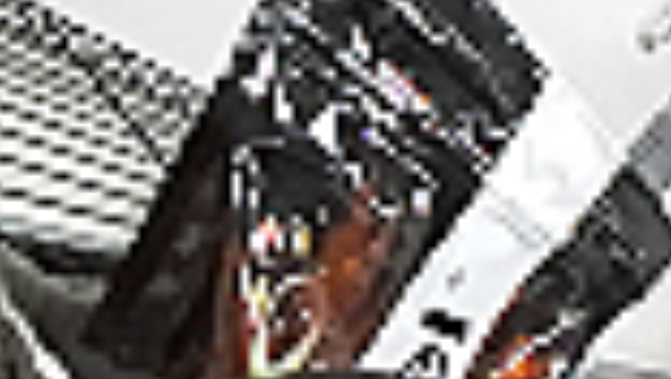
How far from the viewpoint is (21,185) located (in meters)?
0.80

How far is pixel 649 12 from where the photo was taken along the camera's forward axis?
1447 mm

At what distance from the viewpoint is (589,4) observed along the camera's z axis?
1.29 m

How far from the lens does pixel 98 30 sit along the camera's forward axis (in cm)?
77.0

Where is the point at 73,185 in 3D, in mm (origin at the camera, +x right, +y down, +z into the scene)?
(-273, -5, 827)

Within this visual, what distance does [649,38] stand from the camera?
4.861 feet

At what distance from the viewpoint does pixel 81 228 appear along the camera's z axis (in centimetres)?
83.6

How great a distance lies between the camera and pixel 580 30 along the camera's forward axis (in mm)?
1321

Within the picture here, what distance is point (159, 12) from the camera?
0.81 meters

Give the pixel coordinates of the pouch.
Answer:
(339, 236)

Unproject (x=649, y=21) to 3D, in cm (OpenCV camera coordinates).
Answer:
(61.7, -32.9, 146.5)
